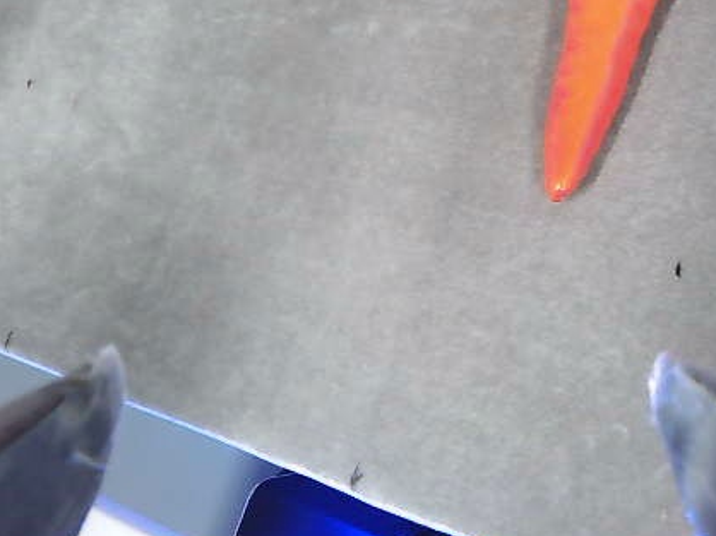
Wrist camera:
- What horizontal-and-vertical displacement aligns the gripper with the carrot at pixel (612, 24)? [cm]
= right by 9.2, up by 3.4
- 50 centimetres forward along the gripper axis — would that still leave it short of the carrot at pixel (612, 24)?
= No
